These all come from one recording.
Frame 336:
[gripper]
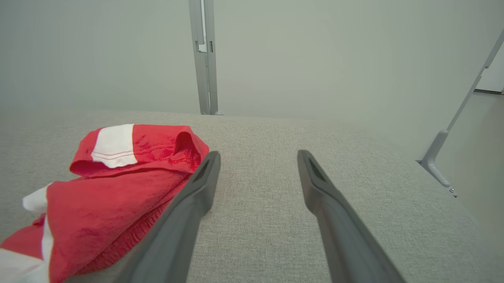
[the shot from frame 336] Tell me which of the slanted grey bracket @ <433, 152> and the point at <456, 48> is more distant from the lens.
the slanted grey bracket @ <433, 152>
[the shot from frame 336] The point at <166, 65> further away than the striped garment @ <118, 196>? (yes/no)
yes
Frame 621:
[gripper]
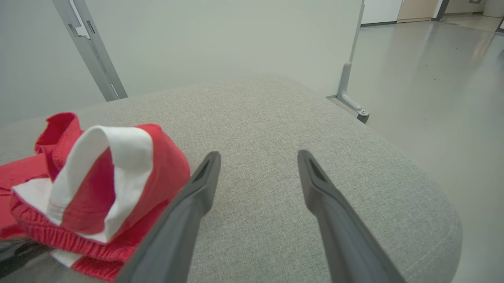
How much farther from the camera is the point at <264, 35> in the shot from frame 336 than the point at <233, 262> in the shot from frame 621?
19.0 inches
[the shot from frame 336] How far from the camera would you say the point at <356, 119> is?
30.8 inches
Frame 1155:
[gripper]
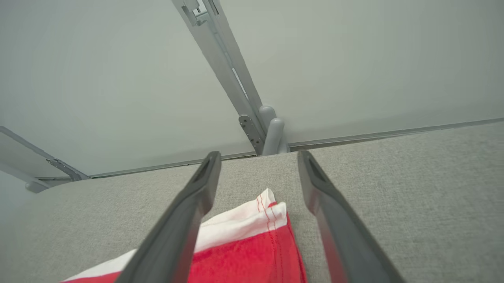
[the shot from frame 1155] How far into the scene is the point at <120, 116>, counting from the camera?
23.2 inches
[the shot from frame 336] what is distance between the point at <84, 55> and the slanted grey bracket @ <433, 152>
58.4 inches
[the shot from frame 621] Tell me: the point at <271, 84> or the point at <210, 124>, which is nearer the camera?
the point at <210, 124>
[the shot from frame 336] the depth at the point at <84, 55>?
27.4 inches
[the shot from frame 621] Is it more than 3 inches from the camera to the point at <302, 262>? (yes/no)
yes
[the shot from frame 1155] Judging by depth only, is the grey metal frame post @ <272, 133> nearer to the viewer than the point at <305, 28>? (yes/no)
no
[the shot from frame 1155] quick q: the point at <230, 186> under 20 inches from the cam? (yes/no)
yes
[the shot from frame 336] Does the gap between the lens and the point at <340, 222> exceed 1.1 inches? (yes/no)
yes
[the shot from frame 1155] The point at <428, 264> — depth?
5.0 inches
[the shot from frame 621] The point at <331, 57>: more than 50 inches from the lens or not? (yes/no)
no
